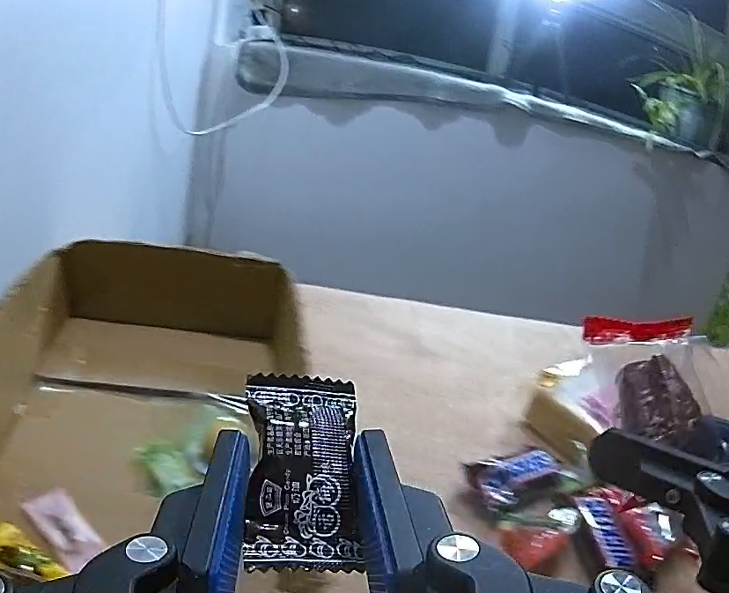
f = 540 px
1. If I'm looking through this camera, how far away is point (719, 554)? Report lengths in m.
Depth: 0.096 meters.
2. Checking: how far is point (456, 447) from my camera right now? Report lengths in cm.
About 33.1 centimeters from the camera.
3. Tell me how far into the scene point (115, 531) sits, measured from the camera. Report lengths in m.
Close to 0.214 meters.
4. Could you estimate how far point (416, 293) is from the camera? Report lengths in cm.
The camera is 95.5 centimeters from point (416, 293).
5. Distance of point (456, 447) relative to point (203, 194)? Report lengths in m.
I get 0.652 meters.
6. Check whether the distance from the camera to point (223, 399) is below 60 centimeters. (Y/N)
Y
